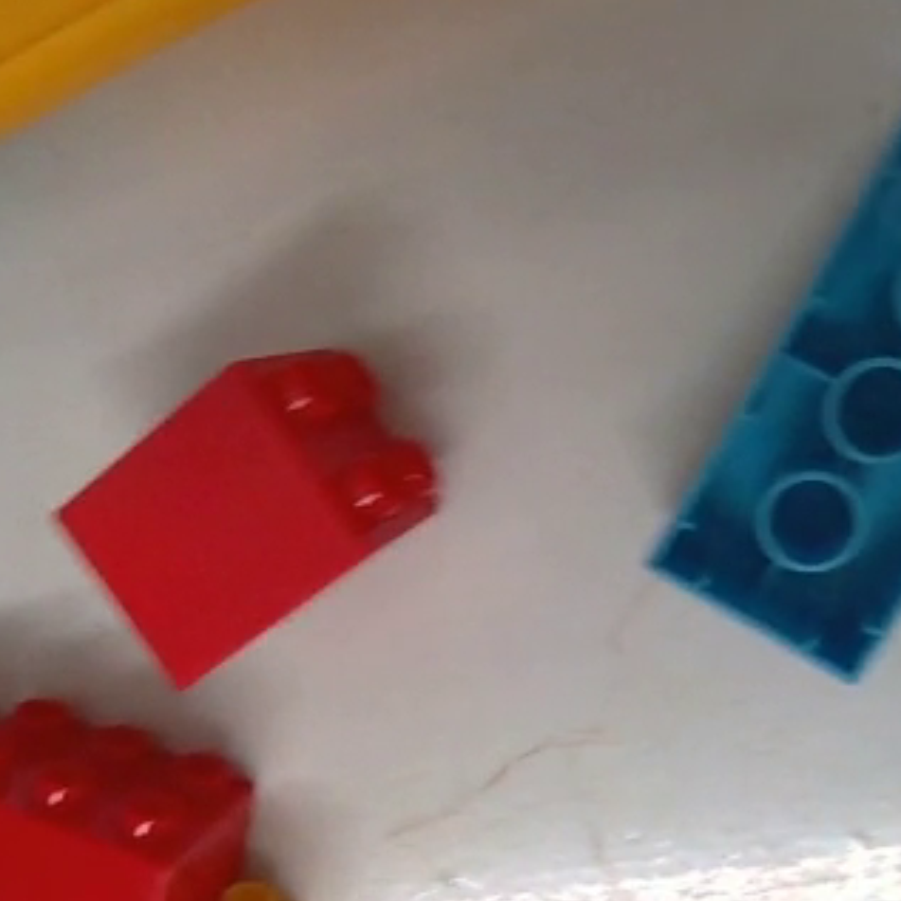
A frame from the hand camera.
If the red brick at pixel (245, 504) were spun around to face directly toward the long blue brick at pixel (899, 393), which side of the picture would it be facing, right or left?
Right
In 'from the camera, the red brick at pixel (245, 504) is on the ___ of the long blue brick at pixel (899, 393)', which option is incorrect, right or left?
Right
